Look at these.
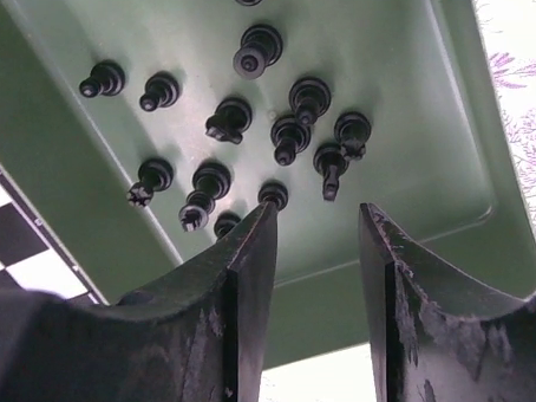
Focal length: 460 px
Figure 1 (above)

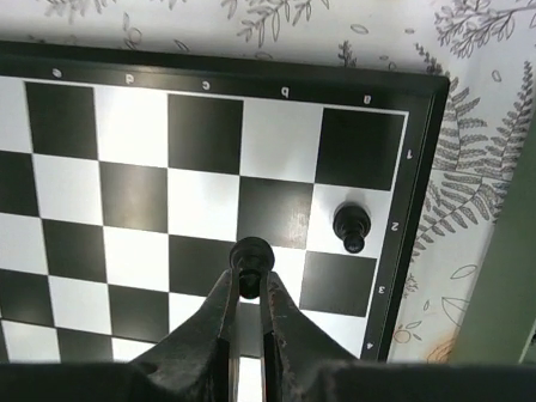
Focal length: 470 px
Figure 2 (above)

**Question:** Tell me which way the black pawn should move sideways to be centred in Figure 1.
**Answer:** Right

